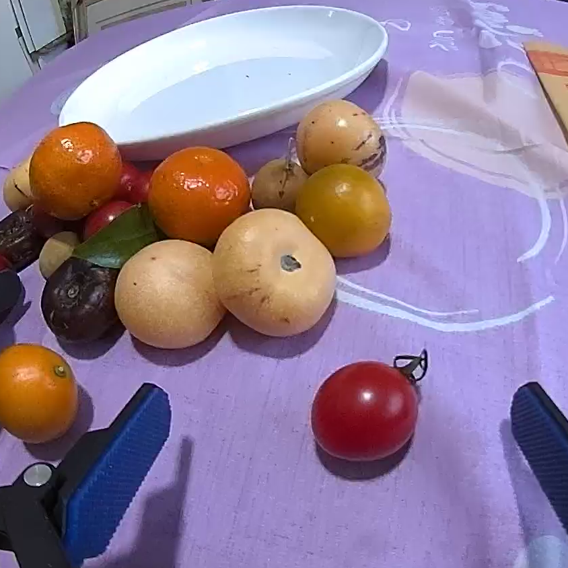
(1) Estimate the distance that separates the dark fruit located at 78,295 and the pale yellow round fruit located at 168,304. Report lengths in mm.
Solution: My estimate is 50 millimeters.
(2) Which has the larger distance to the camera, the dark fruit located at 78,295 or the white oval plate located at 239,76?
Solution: The white oval plate, I'd say.
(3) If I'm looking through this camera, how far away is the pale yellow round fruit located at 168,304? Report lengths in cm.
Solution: Roughly 13.5 centimeters.
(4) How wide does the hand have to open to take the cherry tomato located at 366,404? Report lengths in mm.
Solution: Maybe 30 millimeters.
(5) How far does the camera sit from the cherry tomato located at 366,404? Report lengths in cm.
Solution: It's roughly 10.7 centimeters from the lens.
